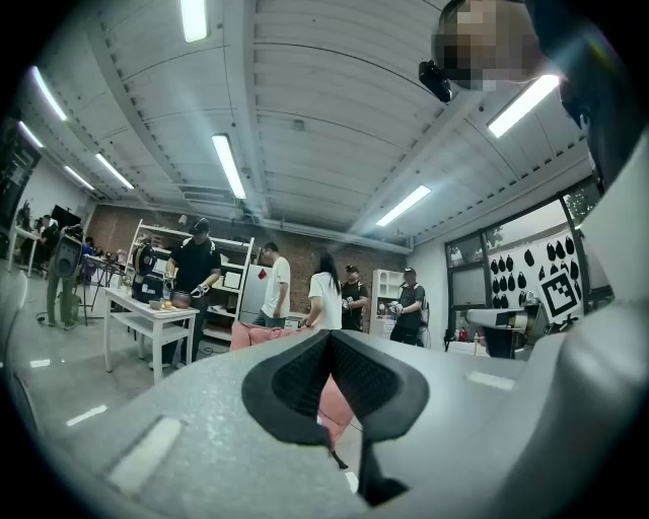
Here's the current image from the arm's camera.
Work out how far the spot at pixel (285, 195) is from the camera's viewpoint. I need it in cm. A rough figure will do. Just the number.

279

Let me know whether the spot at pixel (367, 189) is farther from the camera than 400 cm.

No

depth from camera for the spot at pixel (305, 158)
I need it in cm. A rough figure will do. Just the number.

193

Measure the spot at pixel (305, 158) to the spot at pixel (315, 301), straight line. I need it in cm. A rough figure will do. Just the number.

187

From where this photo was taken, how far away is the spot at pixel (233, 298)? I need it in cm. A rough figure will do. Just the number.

251

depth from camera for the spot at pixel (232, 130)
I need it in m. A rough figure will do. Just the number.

1.44

